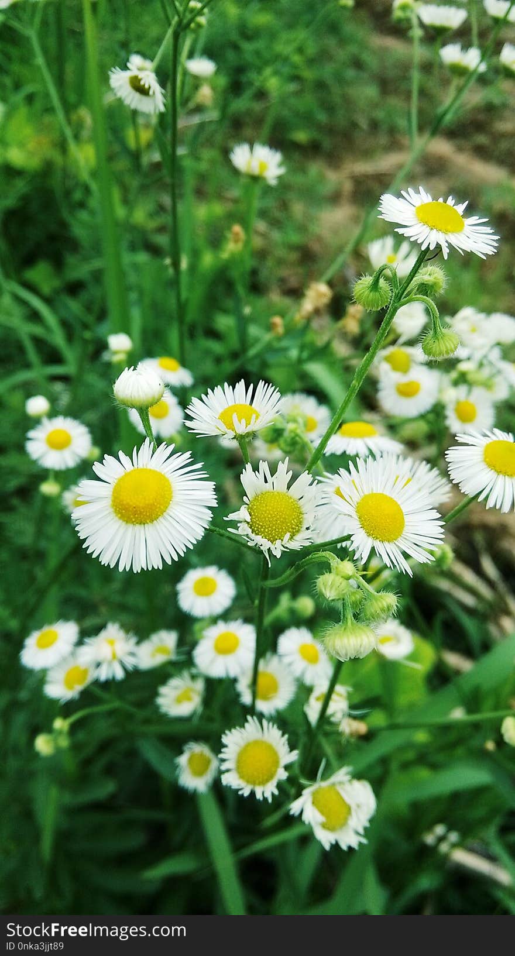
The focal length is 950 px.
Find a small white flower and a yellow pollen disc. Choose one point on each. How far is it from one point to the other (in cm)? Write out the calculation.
Small white flower: pixel (255, 758), depth ≈ 15.3 cm
Yellow pollen disc: pixel (140, 496), depth ≈ 12.8 cm
Gap across the image ≈ 4.6 cm
Depth gap = 15.3 - 12.8 = 2.5 cm
Straight-line distance = sqrt(gap across the image^2 + depth gap^2) = sqrt(4.6^2 + 2.5^2) = 5.2 cm
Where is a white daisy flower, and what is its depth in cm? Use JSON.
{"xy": [144, 508], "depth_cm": 12.8}
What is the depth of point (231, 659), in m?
0.18
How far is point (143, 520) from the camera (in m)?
0.13
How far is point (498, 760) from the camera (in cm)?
19.0
